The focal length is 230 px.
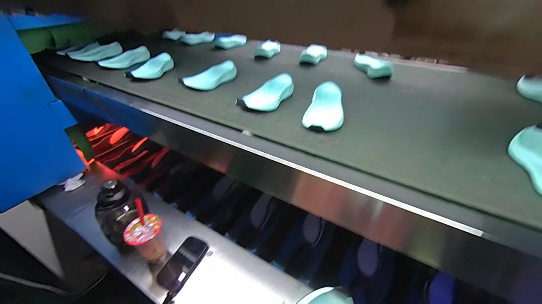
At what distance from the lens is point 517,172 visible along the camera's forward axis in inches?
15.51

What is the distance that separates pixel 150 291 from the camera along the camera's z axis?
63.8 centimetres

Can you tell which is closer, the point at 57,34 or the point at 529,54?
the point at 529,54

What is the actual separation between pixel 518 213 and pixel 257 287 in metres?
0.60

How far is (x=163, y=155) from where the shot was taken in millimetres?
1132

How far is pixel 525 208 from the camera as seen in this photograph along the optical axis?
33.0cm

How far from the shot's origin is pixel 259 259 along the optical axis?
0.72 meters

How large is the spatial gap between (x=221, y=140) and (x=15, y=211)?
0.99 m

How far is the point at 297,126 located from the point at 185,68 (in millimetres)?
527

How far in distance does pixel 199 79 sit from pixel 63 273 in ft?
4.00

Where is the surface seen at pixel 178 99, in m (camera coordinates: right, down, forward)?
(-0.262, -0.150, 0.657)

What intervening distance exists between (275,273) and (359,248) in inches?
10.93

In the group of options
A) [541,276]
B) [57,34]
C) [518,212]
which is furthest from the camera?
[57,34]

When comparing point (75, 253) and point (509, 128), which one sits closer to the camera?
point (509, 128)

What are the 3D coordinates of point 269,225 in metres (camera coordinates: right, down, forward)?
(-0.007, 0.268, 0.844)

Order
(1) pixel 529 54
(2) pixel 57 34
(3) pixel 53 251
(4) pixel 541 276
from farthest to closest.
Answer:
(3) pixel 53 251 > (2) pixel 57 34 > (4) pixel 541 276 > (1) pixel 529 54

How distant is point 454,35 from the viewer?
12.7cm

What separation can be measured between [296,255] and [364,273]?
21.4 centimetres

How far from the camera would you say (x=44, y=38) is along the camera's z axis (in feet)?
2.65

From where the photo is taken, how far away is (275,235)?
2.702ft

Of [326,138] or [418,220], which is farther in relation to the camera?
[418,220]

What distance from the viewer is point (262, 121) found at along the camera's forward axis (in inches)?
20.96

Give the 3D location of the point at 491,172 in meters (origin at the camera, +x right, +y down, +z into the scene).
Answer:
(0.379, 0.035, 0.397)
